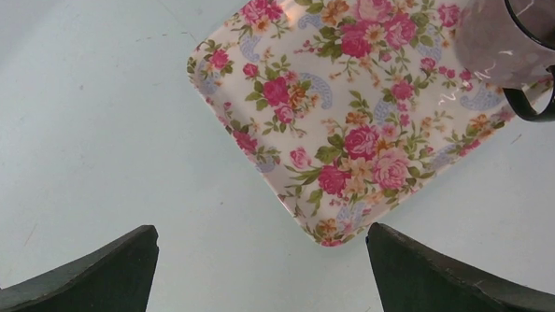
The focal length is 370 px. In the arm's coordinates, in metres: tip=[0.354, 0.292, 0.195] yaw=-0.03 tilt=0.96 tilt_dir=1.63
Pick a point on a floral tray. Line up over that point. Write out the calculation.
Floral tray: at (354, 122)
Spot straight below the gripper: (292, 221)
Gap right in the image ≈ 0.055 m
Gap up in the image ≈ 0.085 m
Image right, in the arm's axes = (cos(yaw), sin(yaw)) = (cos(-0.03), sin(-0.03)) = (1.000, -0.030)
Image up, in the arm's axes = (-sin(yaw), cos(yaw)) = (0.030, 1.000)
Move = gap right × image right + gap up × image up = 0.055 × (1.000, -0.030) + 0.085 × (0.030, 1.000) = (0.058, 0.083) m
New position = tip + move = (0.354, 0.292) + (0.058, 0.083) = (0.412, 0.375) m
Length of the move = √(0.058² + 0.083²) = 0.101 m
Lined up to begin with (within 0.02 m)? 0.101 ≥ 0.02, so no
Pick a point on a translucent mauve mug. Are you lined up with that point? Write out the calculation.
Translucent mauve mug: at (508, 20)
Spot straight below the gripper: (292, 221)
Gap right in the image ≈ 0.139 m
Gap up in the image ≈ 0.122 m
Image right, in the arm's axes = (cos(yaw), sin(yaw)) = (cos(-0.03), sin(-0.03)) = (1.000, -0.030)
Image up, in the arm's axes = (-sin(yaw), cos(yaw)) = (0.030, 1.000)
Move = gap right × image right + gap up × image up = 0.139 × (1.000, -0.030) + 0.122 × (0.030, 1.000) = (0.143, 0.118) m
New position = tip + move = (0.354, 0.292) + (0.143, 0.118) = (0.497, 0.410) m
Length of the move = √(0.143² + 0.118²) = 0.185 m
Lined up (within 0.02 m)? 0.185 ≥ 0.02, so no
